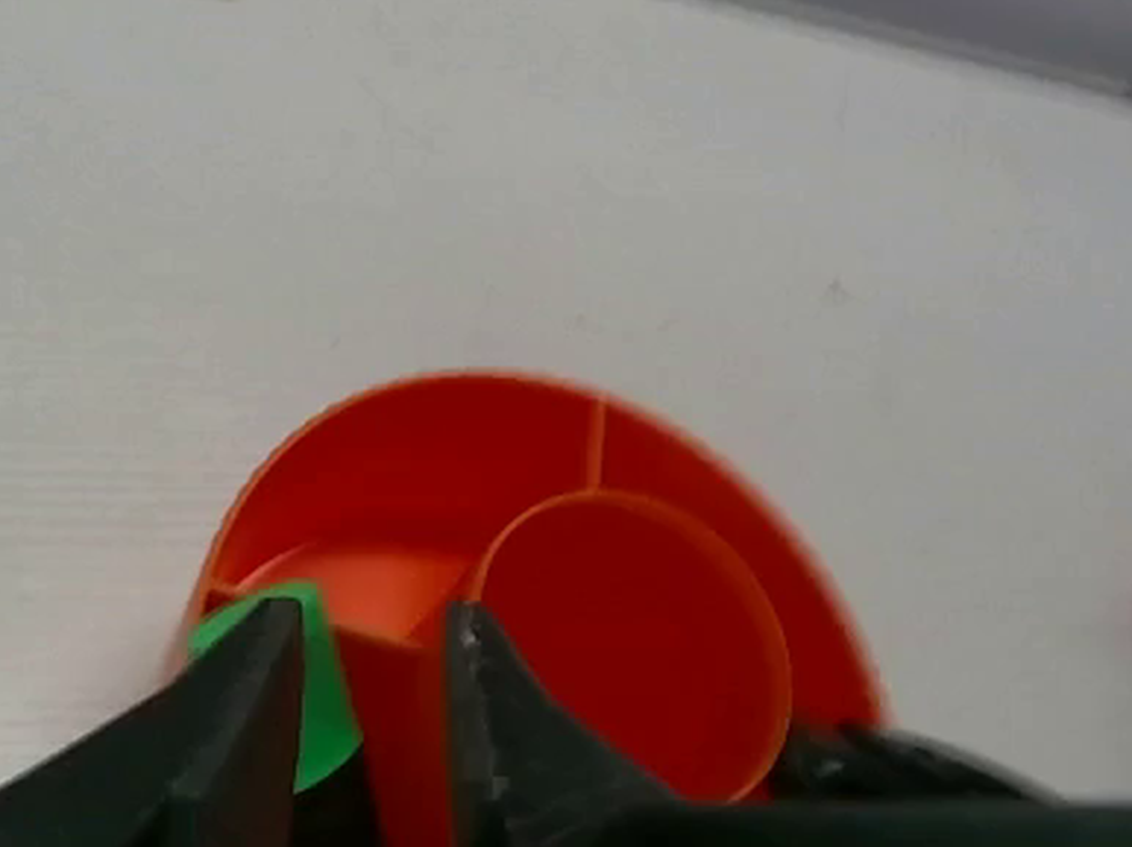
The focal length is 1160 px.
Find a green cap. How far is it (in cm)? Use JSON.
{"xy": [332, 734], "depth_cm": 20.1}
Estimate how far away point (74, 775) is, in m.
0.088
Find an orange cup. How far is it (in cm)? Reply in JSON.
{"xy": [640, 616], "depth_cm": 23.1}
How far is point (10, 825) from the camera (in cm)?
7.6
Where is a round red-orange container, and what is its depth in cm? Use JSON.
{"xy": [385, 505], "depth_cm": 29.9}
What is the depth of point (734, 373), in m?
0.423
